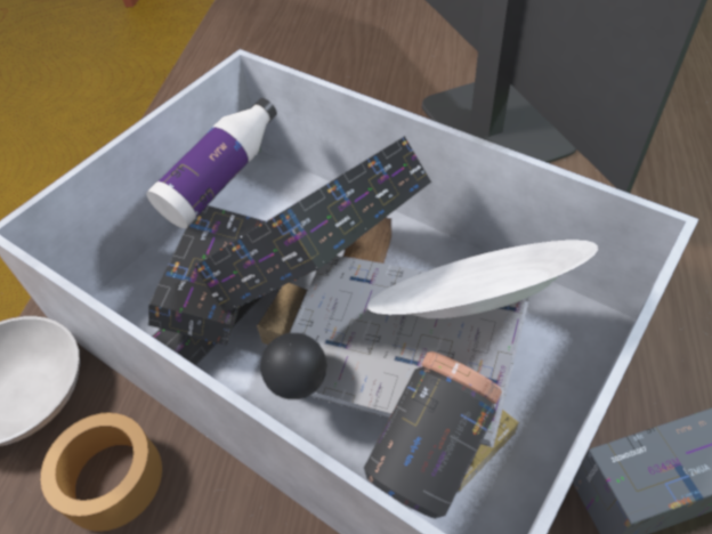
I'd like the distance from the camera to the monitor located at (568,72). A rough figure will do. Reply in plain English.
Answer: Roughly 751 mm.
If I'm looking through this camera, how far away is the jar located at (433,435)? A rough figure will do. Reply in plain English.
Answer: 508 mm, roughly.
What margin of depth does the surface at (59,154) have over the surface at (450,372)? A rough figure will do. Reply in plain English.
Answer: About 1790 mm.
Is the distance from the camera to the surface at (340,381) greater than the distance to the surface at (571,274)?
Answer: no
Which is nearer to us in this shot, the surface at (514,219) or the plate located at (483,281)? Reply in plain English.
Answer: It's the plate located at (483,281).
